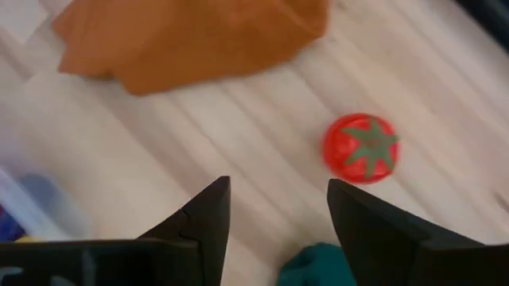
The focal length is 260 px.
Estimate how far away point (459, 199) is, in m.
0.222
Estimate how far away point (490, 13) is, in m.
0.206
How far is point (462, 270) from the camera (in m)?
0.049
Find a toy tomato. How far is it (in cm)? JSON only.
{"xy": [361, 145], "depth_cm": 18.0}
